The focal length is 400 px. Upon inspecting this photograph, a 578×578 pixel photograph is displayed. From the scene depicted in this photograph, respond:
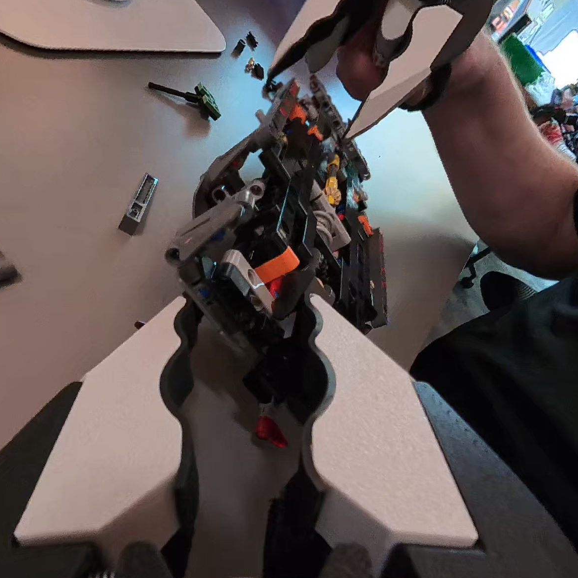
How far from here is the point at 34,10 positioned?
0.817 ft

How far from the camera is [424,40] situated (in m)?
0.281

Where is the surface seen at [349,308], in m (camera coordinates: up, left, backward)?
(-0.012, -0.028, -0.199)

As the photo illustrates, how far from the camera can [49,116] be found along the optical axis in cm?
21.6

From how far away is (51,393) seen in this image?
14.0 cm

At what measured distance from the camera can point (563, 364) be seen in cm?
29.7

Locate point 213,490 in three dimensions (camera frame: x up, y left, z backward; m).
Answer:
(-0.088, 0.032, -0.159)

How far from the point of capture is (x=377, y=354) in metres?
0.103

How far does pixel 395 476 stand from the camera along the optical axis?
6.9cm

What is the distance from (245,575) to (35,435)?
0.122 meters

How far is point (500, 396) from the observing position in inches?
12.46

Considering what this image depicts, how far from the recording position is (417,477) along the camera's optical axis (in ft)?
0.228

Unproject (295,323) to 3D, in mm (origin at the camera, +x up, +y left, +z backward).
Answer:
(-15, -2, -151)

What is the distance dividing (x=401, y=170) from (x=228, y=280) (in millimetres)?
445
